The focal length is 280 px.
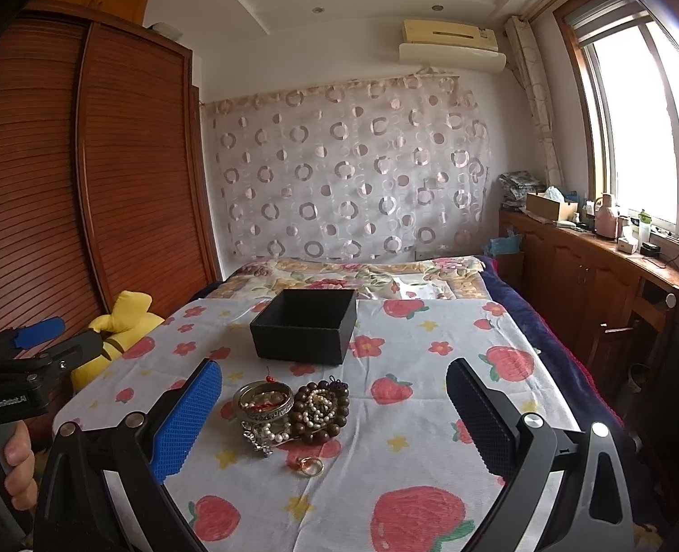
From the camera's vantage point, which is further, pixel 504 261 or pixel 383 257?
pixel 383 257

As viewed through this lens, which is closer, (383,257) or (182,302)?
(182,302)

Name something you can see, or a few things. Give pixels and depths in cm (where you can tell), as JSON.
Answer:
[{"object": "metal bangle", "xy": [265, 397]}, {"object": "open black box", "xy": [306, 325]}, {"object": "bed", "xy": [425, 386], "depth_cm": 29.8}, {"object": "gold ring", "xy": [310, 466]}]

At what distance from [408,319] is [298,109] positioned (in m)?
2.059

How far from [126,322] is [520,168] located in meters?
2.673

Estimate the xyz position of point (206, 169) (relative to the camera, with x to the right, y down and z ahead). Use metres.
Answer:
(-1.166, -0.947, 2.123)

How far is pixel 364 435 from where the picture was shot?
0.242 m

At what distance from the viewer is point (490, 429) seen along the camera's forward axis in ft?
0.216

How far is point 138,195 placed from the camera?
87.2 cm

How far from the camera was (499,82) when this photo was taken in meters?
1.605

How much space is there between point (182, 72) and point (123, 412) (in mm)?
1567

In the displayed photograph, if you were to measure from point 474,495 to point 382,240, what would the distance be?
2.118 meters

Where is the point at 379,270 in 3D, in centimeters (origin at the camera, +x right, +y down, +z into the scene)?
(21.1, -3.1, 146.1)

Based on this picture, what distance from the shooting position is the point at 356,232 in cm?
221.0

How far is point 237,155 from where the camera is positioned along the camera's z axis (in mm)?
2069

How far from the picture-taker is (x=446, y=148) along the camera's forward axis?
6.152 feet

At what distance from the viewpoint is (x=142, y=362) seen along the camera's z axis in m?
0.366

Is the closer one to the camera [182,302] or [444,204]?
[182,302]
